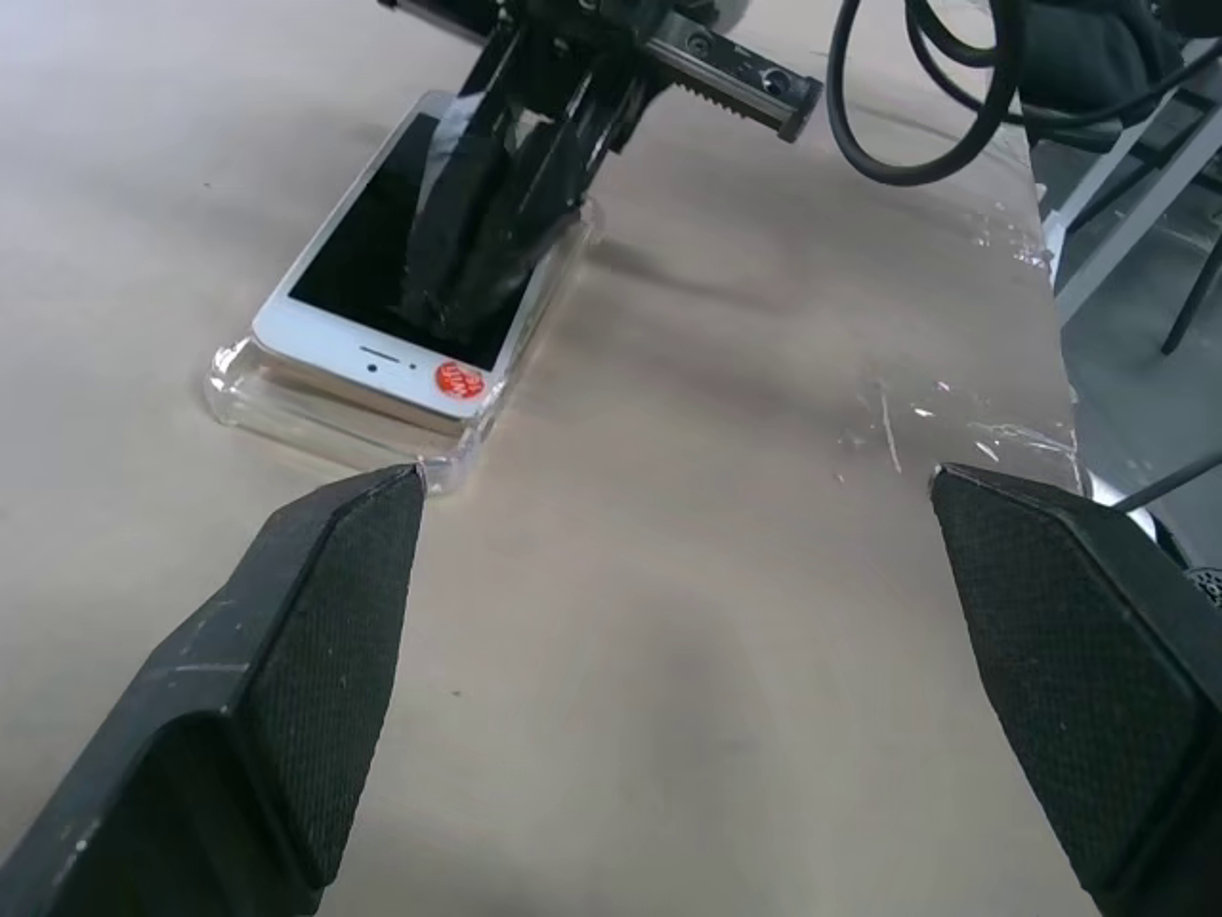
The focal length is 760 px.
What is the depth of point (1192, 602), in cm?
6.5
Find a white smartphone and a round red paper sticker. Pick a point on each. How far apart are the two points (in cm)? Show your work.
White smartphone: pixel (329, 319), depth ≈ 17.2 cm
Round red paper sticker: pixel (455, 381), depth ≈ 17.0 cm
Offset in the image plane ≈ 3.3 cm
Depth offset = 17.2 − 17.0 = 0.2 cm
Total distance = √(offset in the image plane² + depth offset²) = √(3.3² + 0.2²) = 3.3 cm
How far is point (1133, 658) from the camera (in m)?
0.063
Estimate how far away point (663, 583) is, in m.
0.153
